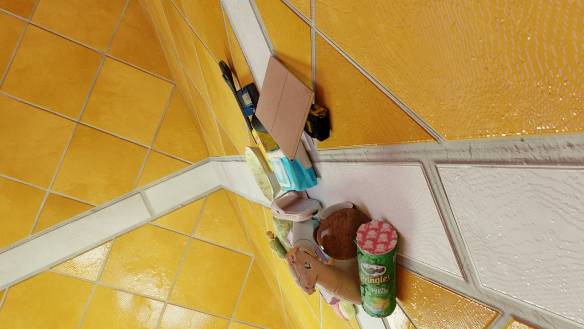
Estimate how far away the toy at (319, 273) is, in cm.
86.3
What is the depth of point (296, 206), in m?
1.085
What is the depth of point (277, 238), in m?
1.240
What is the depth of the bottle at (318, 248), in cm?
110.4
